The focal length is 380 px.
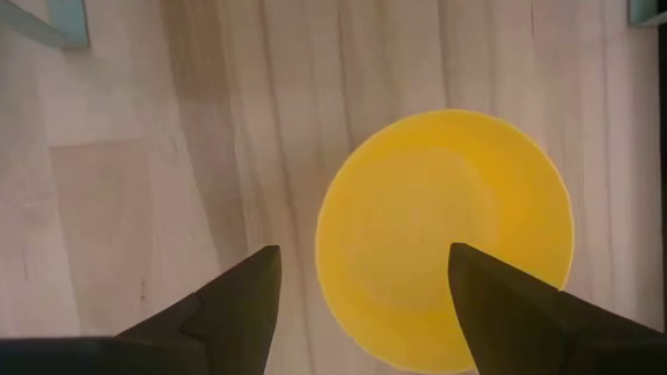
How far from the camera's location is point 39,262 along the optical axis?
19.0 cm

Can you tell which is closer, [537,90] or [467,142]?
[467,142]

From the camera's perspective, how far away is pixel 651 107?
222 mm

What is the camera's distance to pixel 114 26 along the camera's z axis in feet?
0.616

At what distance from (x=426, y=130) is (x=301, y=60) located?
0.075 metres

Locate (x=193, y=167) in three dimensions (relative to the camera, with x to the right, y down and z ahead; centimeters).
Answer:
(-7.3, -1.0, 19.6)

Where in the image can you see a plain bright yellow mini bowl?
(442,240)

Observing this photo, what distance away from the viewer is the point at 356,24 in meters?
0.201

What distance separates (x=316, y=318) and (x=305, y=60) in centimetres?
14.0

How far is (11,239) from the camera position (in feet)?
0.617

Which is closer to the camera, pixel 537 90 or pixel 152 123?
pixel 152 123

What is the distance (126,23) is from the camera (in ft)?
0.618

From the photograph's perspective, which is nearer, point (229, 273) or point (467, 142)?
point (229, 273)

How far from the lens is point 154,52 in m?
0.191

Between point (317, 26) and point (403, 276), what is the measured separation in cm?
14.2

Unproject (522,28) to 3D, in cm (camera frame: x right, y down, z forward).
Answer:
(10.6, -8.9, 21.1)

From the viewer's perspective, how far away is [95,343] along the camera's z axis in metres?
0.034

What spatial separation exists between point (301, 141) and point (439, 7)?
0.344 ft
